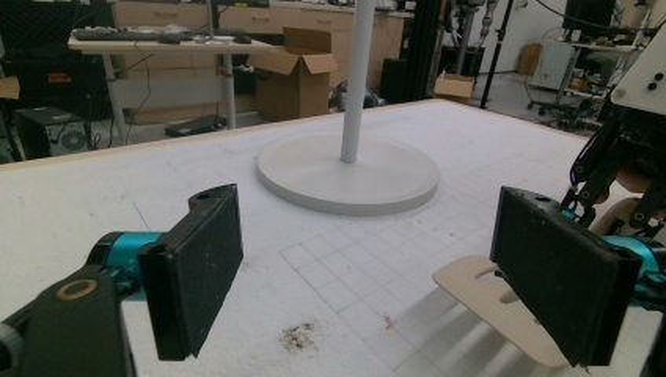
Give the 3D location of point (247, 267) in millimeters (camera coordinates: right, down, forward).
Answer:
(-61, 57, 244)

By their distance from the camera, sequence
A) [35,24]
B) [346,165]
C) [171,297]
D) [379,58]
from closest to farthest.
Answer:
[171,297] < [346,165] < [35,24] < [379,58]

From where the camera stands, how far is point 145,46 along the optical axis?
133.4cm

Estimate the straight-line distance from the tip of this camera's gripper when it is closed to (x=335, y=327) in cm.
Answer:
11.7

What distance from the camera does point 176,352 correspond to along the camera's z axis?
68 millimetres

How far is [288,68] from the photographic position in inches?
85.83

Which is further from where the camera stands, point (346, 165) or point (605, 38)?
point (605, 38)

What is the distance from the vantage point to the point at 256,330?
0.197m

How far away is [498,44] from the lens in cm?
159.5

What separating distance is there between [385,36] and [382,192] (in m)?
3.255

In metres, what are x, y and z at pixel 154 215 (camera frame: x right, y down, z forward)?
(-0.153, 0.024, 0.292)

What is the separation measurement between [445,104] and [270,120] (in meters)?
2.004

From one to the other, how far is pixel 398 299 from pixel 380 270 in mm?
28

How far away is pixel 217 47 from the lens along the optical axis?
1.438 metres

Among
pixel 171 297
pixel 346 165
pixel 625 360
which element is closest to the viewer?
pixel 171 297

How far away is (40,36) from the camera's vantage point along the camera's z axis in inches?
79.73

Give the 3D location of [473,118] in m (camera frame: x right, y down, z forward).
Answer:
(0.269, -0.134, 0.651)

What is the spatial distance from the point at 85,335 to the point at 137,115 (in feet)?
8.454

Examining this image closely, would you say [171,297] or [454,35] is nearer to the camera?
[171,297]

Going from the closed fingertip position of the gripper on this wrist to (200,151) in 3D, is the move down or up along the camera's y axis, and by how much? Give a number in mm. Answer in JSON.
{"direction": "up", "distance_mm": 53}

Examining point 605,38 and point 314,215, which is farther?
point 605,38

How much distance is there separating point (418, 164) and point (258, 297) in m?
0.258

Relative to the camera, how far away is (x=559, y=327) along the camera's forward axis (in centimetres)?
7.4

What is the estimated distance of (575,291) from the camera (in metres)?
0.069

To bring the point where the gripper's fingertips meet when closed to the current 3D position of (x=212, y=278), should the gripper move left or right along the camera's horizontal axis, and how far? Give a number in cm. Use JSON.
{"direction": "left", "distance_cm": 3.8}

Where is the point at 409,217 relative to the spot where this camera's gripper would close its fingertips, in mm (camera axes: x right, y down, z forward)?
(61, 20, 204)

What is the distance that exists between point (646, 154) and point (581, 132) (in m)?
3.285
